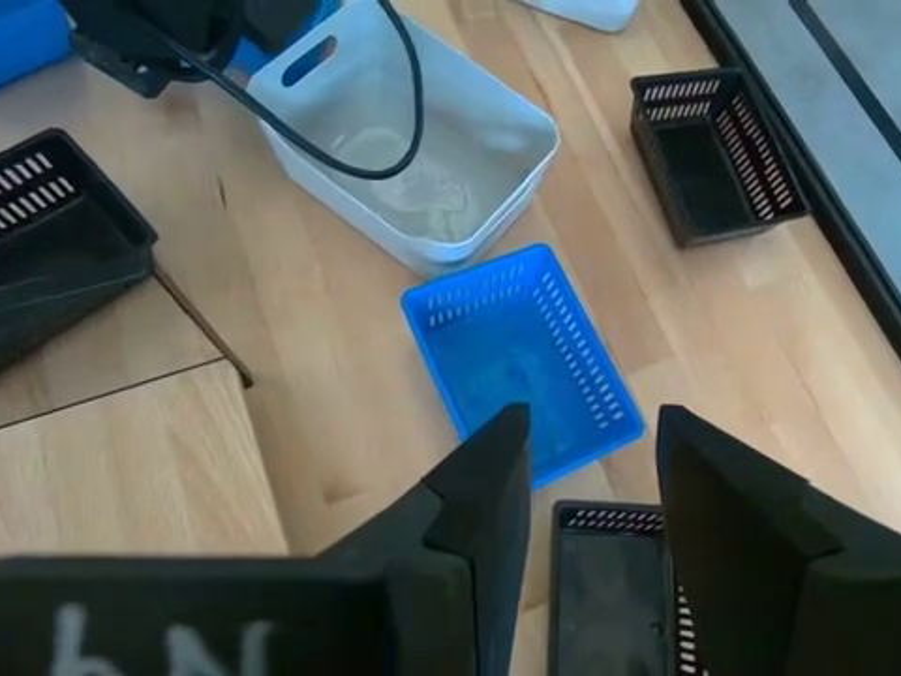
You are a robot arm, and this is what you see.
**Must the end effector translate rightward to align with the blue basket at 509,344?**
No.

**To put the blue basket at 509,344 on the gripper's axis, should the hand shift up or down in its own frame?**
down

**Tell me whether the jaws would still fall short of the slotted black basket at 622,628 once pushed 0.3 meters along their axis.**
No.

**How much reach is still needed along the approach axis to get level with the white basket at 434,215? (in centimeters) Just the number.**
39.4

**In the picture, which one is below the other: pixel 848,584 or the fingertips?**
Pixel 848,584.

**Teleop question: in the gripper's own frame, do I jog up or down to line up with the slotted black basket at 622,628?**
down

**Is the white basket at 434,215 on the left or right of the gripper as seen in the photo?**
left

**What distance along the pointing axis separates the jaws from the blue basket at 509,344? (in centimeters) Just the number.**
33.4

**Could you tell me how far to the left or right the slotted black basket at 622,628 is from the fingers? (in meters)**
right 0.048

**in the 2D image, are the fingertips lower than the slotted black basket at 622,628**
No.

